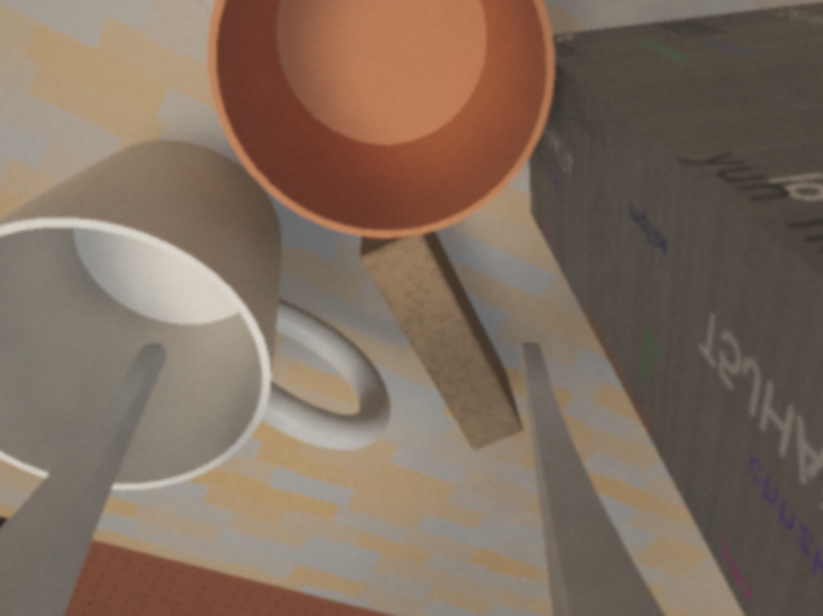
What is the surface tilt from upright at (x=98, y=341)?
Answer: 5 deg
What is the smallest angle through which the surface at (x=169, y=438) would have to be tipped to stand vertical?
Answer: 4 deg
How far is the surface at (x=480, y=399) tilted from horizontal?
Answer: 0 deg
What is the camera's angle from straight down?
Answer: 32 deg
